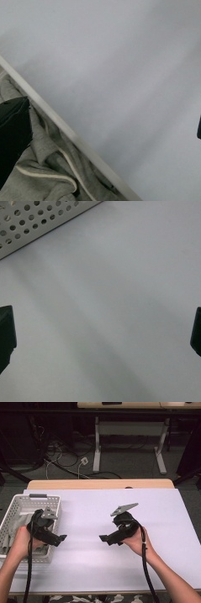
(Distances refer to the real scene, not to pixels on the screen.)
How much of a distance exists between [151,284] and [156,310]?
0.118 feet

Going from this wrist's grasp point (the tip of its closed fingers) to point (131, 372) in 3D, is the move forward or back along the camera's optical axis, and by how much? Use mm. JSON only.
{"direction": "forward", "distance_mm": 72}

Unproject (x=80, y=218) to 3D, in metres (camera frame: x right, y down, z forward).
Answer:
(-0.034, -0.137, 0.300)

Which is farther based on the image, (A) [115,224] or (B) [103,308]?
(A) [115,224]

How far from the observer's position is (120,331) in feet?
0.67

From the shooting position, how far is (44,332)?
0.21 metres

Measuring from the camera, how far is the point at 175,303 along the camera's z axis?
21.8 cm

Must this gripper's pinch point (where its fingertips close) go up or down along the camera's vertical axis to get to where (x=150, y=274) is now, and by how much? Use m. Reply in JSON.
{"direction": "up", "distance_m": 0.041}

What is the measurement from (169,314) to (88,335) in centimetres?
9.5

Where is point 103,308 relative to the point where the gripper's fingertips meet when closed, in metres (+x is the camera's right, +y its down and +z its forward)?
(0.002, 0.002, 0.107)

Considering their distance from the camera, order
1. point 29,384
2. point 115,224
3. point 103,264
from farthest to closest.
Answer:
point 115,224 → point 103,264 → point 29,384

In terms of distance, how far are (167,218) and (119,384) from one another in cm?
24.8

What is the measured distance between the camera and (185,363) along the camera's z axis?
0.613 feet

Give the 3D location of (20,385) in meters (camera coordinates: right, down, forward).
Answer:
(-0.083, 0.088, 0.183)

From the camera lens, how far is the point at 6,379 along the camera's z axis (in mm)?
187

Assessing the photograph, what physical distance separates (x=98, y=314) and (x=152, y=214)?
0.626 ft

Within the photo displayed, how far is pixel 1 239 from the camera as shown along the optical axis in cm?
24.2

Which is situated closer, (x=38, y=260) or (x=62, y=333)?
(x=62, y=333)

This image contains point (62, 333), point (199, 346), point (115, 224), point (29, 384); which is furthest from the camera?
point (115, 224)

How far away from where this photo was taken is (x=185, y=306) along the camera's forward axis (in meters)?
0.22

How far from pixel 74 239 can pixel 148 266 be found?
0.12 m

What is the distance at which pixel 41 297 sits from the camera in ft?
0.76

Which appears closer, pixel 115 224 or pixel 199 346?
pixel 199 346

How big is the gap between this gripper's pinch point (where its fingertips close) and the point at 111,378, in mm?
100

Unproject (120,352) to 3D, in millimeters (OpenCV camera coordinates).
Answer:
(21, 54, 194)

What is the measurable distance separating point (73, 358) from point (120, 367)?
0.166 feet

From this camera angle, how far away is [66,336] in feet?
0.68
